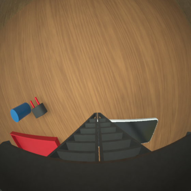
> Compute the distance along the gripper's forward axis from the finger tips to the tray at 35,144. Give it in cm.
5.0 cm
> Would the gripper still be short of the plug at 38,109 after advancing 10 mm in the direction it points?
Yes
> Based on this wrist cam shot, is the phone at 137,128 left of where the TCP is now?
No
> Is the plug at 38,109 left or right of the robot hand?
Left
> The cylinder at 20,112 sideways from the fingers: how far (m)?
0.163 m to the left
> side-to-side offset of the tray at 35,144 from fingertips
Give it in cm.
19.5 cm to the left
